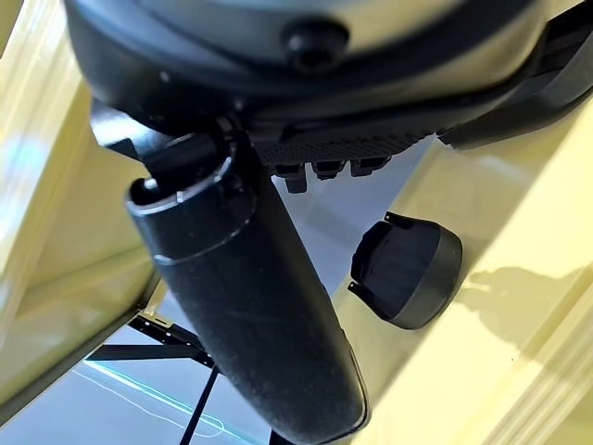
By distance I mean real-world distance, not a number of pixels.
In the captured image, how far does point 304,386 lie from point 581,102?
380 mm

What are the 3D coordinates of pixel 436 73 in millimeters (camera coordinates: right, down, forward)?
(25, -27, 49)

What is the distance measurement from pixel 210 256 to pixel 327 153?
0.037 m

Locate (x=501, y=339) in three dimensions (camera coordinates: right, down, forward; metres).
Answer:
(0.165, 0.088, 0.224)

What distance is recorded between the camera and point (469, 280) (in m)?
0.288

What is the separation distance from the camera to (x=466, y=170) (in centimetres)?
41.1

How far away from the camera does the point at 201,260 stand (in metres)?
0.053

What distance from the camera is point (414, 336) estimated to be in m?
0.320

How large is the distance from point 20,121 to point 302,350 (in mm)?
219

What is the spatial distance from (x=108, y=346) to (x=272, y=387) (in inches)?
23.82

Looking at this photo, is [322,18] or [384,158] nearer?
[322,18]

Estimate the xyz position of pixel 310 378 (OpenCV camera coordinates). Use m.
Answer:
(0.004, 0.037, 0.069)

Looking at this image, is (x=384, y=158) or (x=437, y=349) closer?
(x=384, y=158)

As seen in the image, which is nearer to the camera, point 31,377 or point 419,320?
point 419,320

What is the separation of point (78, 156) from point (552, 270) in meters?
0.352

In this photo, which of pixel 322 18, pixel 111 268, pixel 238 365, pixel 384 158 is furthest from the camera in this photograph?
pixel 111 268

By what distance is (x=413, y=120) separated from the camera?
5.8 cm

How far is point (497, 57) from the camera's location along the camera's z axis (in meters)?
0.050

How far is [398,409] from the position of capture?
28.6 cm

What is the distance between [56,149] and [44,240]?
0.231ft

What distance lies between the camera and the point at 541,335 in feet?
0.650

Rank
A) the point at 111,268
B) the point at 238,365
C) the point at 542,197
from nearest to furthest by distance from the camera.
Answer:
the point at 238,365 → the point at 542,197 → the point at 111,268

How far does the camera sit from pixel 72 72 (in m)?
0.164
